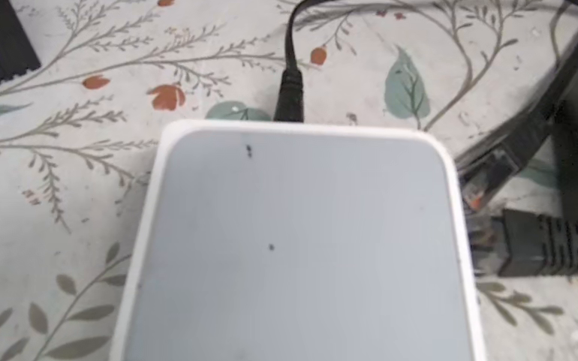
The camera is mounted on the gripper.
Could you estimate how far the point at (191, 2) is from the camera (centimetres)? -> 19.1 cm.
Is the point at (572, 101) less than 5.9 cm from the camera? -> No.
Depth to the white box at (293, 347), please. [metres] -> 0.090 m.
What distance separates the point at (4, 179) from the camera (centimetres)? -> 14.2 cm.
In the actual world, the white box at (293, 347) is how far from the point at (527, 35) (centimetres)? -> 14.8 cm.
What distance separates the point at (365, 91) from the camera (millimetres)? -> 166 mm.
